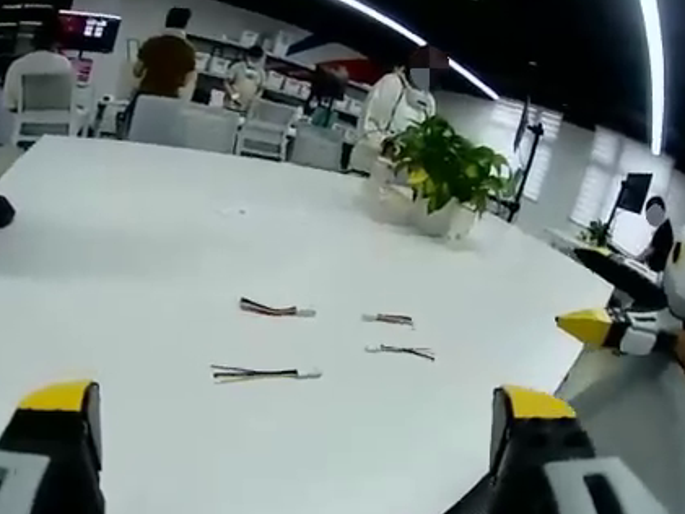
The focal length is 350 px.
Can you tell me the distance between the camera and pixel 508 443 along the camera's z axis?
80 millimetres

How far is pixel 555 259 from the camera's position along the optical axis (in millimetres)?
1343

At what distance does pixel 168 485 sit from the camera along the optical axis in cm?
15.9

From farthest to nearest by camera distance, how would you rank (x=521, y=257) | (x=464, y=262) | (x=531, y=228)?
(x=531, y=228)
(x=521, y=257)
(x=464, y=262)

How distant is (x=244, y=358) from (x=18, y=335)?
8.41 inches

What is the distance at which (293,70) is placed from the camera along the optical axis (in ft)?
17.165

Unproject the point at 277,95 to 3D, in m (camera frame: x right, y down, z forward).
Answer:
(-1.009, -2.597, 5.029)

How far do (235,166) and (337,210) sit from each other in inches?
14.89

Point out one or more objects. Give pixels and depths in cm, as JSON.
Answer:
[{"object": "white table", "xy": [113, 249], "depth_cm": 36.9}, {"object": "potted plant", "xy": [446, 171], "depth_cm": 88.1}]

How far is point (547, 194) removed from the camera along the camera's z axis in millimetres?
4817

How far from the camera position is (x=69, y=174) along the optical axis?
528mm

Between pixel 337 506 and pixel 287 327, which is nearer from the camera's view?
pixel 337 506

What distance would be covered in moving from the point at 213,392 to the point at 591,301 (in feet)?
3.678

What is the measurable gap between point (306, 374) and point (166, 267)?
0.719ft

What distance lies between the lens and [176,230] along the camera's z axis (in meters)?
0.484

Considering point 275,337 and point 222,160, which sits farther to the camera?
point 222,160

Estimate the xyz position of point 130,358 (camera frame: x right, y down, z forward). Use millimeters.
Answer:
(-173, 89, 239)

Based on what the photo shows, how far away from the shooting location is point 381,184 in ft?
3.399
